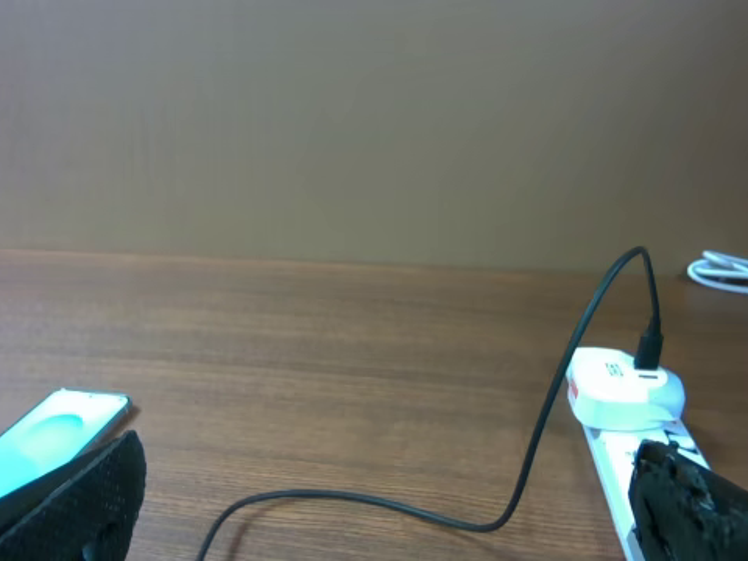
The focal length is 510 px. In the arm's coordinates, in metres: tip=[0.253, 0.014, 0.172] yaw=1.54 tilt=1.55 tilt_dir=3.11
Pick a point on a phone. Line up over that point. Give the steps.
Phone: at (74, 418)
Where the gripper would land: below the picture
Gap right in the picture ≈ -0.230 m
Gap up in the picture ≈ 0.213 m
Picture right, in the arm's axes = (cos(yaw), sin(yaw)) = (cos(1.54), sin(1.54)) = (0.031, 1.000)
Picture up, in the arm's axes = (-sin(yaw), cos(yaw)) = (-1.000, 0.031)
Move = gap right × picture right + gap up × picture up = -0.230 × (0.031, 1.000) + 0.213 × (-1.000, 0.031) = (-0.220, -0.223) m
Target = tip + move = (0.253, 0.014) + (-0.220, -0.223) = (0.033, -0.209) m
Length of the move = √((-0.220)² + (-0.223)²) = 0.313 m
Lined up before moving (within 0.02 m)? 0.313 ≥ 0.02, so no
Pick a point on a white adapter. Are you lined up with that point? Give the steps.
White adapter: at (628, 399)
Where the gripper would land: below the picture
Gap right in the picture ≈ 0.155 m
Gap up in the picture ≈ 0.191 m
Picture right, in the arm's axes = (cos(yaw), sin(yaw)) = (cos(1.54), sin(1.54)) = (0.031, 1.000)
Picture up, in the arm's axes = (-sin(yaw), cos(yaw)) = (-1.000, 0.031)
Move = gap right × picture right + gap up × picture up = 0.155 × (0.031, 1.000) + 0.191 × (-1.000, 0.031) = (-0.186, 0.161) m
Target = tip + move = (0.253, 0.014) + (-0.186, 0.161) = (0.067, 0.175) m
Length of the move = √((-0.186)² + 0.161²) = 0.246 m
Lined up (within 0.02 m)? 0.246 ≥ 0.02, so no
